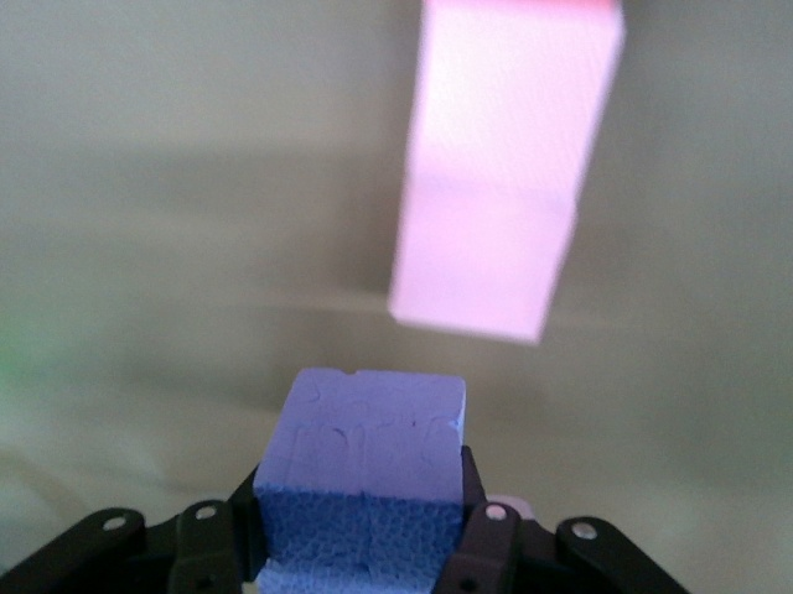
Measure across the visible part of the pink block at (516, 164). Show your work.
Physical size ~ 6.2 cm
Endpoints: (410, 152), (584, 173)
Size in the image = sqrt((584 - 410)**2 + (173 - 152)**2) = 175 px
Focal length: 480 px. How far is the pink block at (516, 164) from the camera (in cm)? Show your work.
Distance = focal length * physical size / size in the image = 480 * 6.2 / 175 = 17.0 cm
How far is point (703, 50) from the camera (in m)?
0.198
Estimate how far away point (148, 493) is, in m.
0.355
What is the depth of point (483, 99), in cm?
16.2
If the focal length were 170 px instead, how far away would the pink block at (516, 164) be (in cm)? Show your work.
Distance = focal length * physical size / size in the image = 170 * 6.2 / 175 = 6.0 cm
